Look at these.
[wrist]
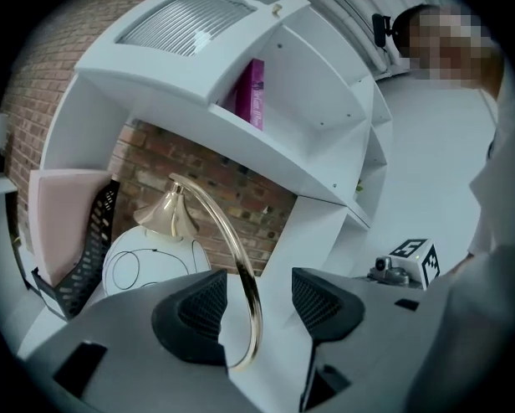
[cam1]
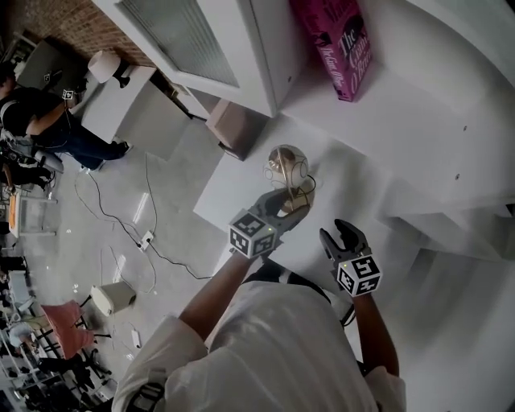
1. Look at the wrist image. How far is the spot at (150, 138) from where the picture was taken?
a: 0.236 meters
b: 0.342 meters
b: 0.342 meters
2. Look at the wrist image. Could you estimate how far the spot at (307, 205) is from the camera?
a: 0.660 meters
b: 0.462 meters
b: 0.462 meters
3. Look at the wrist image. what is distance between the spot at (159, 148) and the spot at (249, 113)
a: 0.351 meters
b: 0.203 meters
a: 0.351 meters
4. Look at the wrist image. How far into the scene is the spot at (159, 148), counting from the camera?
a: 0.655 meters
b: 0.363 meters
b: 0.363 meters
